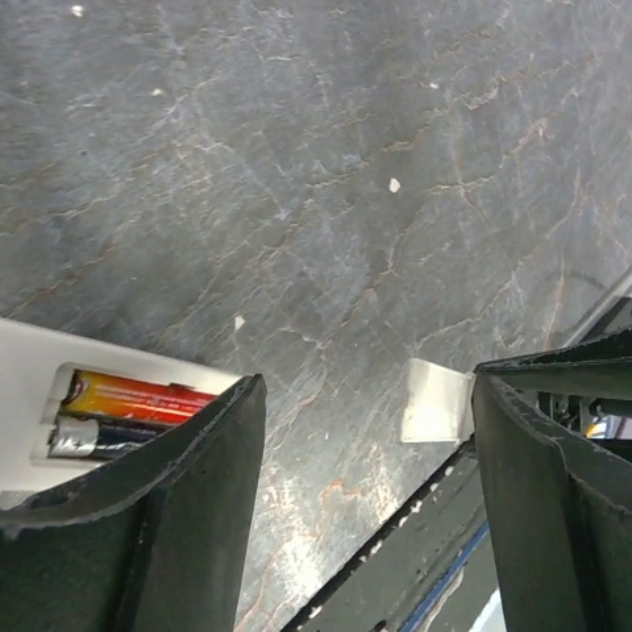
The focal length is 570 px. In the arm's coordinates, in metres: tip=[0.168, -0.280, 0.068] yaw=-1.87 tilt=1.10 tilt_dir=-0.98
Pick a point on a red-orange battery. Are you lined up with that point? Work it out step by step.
Red-orange battery: pixel (111, 395)
Spot straight below the gripper: (227, 363)
Offset right in the picture ≈ -0.049 m
Offset up in the picture ≈ 0.002 m
Picture right, in the arm's axes = (cos(yaw), sin(yaw)) = (cos(-1.87), sin(-1.87)) = (-0.295, -0.956)
Picture up, in the arm's axes = (-sin(yaw), cos(yaw)) = (0.956, -0.295)
Move = offset right * picture right + offset up * picture up = -0.049 * (-0.295, -0.956) + 0.002 * (0.956, -0.295) = (0.016, 0.046) m
New position = tip + move = (0.168, -0.280) + (0.016, 0.046) = (0.184, -0.234) m
Distance to move = sqrt(0.016^2 + 0.046^2) = 0.049 m
Lined up (within 0.02 m)? 0.049 >= 0.02, so no
